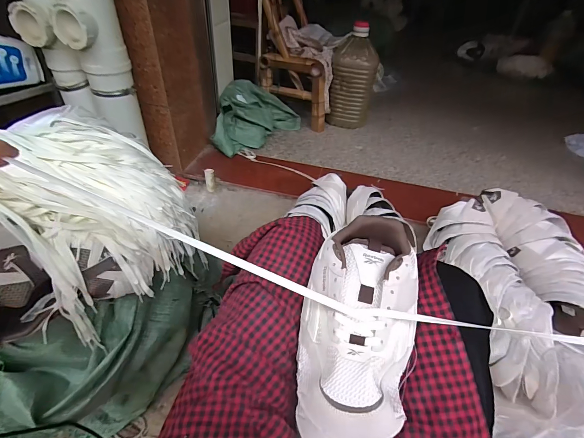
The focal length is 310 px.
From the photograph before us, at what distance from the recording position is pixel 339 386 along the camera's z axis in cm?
29.7

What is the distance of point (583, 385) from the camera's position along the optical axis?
687mm

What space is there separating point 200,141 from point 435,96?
1.42 metres

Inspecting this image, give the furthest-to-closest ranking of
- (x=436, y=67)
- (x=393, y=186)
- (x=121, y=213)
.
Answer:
(x=436, y=67) → (x=393, y=186) → (x=121, y=213)

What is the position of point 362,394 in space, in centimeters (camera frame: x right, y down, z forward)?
(6.5, 16.2, 28.9)

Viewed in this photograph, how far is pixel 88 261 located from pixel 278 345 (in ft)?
0.88

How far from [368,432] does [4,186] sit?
531mm

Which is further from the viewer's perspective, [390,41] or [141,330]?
[390,41]

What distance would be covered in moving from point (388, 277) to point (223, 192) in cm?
83.7

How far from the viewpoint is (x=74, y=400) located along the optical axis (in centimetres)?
46.3

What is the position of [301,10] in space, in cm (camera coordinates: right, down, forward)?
(4.2, -93.5, 140.6)

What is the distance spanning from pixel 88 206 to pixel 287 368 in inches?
12.95

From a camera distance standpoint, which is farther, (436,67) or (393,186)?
(436,67)

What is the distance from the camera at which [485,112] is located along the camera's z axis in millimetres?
1717

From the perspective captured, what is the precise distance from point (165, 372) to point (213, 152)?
0.80 meters

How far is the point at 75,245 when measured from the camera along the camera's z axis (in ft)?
1.32

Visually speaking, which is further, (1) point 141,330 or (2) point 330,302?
(1) point 141,330

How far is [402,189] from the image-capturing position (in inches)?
44.16

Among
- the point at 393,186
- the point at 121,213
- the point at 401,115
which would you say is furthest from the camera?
the point at 401,115

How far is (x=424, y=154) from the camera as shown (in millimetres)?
1302

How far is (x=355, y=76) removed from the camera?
1313mm

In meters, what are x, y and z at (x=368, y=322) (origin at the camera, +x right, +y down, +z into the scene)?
(0.079, 0.106, 0.323)

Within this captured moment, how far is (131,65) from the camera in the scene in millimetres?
855
